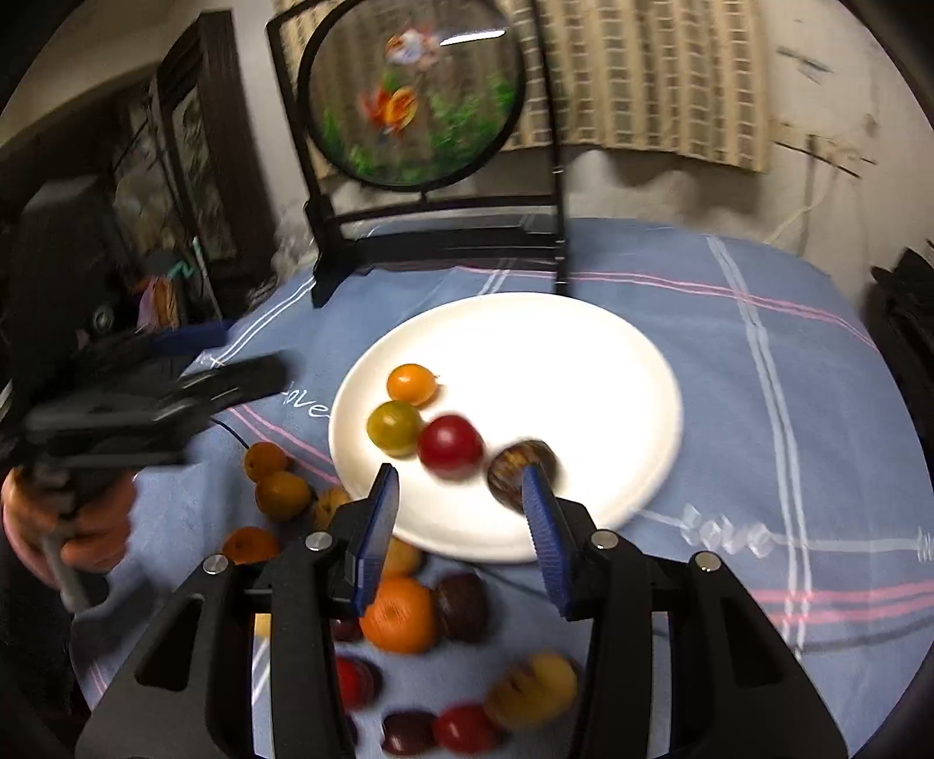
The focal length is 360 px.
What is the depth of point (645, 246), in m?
0.430
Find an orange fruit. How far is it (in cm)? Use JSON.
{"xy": [411, 385], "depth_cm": 27.3}
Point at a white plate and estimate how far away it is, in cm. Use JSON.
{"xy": [555, 362], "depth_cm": 30.0}
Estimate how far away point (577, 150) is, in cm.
81.8
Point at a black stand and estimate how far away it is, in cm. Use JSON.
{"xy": [414, 98], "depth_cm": 32.4}
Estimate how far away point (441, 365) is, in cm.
32.2
